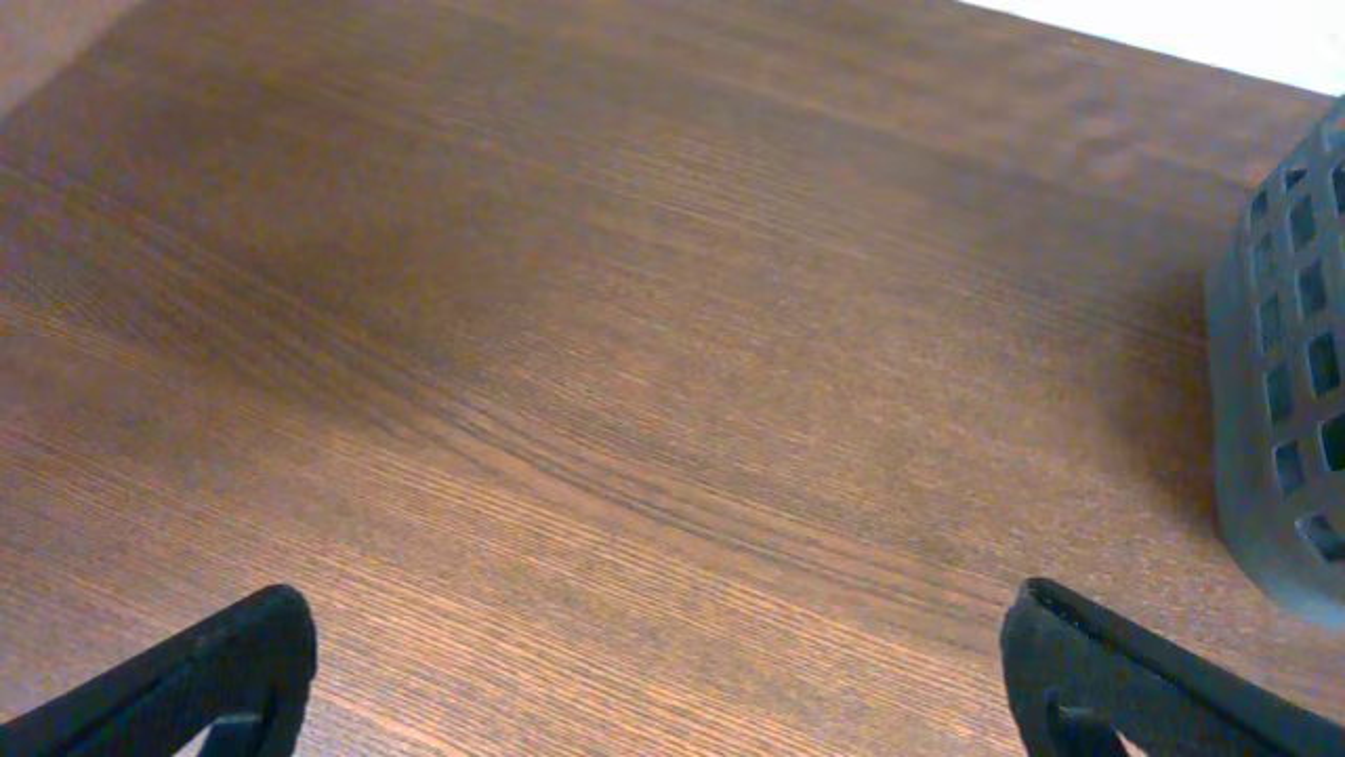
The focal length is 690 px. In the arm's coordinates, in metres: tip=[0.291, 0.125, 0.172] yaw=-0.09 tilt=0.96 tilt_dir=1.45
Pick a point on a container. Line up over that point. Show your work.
Container: pixel (1283, 400)
Going straight down, the gripper lands at: (654, 704)
Offset right in the picture ≈ 0.253 m
Offset up in the picture ≈ 0.109 m
Picture right, in the arm's axes = (cos(yaw), sin(yaw)) = (cos(-0.09), sin(-0.09)) = (0.996, -0.090)
Picture up, in the arm's axes = (-sin(yaw), cos(yaw)) = (0.090, 0.996)
Move = offset right * picture right + offset up * picture up = 0.253 * (0.996, -0.090) + 0.109 * (0.090, 0.996) = (0.262, 0.086) m
Goal = tip + move = (0.291, 0.125) + (0.262, 0.086) = (0.553, 0.211) m
Length of the move = sqrt(0.262^2 + 0.086^2) = 0.276 m
Lined up already (within 0.02 m)? 0.276 >= 0.02, so no
